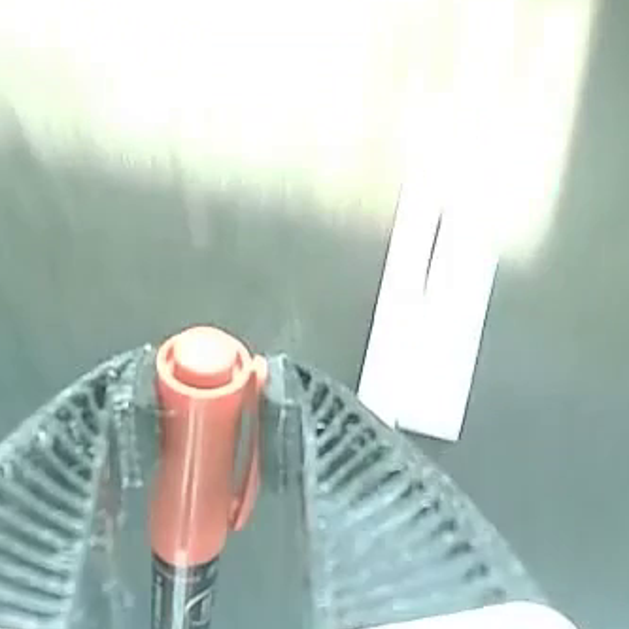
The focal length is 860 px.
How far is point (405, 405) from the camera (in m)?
0.28
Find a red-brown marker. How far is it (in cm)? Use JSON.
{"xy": [210, 380], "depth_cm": 13.1}
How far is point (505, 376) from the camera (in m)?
0.29
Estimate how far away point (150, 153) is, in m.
0.29
